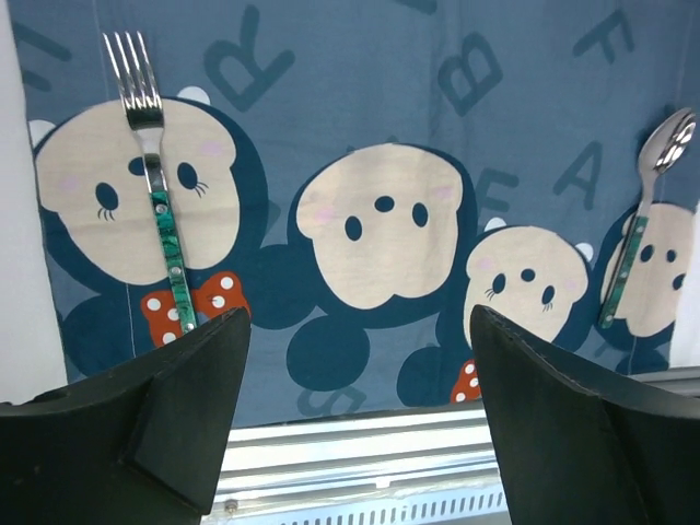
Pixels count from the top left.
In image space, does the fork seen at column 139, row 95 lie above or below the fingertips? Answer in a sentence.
In the photo, the fork seen at column 139, row 95 is above the fingertips.
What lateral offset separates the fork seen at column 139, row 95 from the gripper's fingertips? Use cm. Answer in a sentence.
The arm's lateral step to align the jaws with the fork seen at column 139, row 95 is 14.9 cm to the left.
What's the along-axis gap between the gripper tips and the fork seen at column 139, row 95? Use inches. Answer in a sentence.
Along the tool axis, the fork seen at column 139, row 95 sits beyond the tool tip by 7.4 in.
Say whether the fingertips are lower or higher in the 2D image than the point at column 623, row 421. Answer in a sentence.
The fingertips are higher in the 2D image.
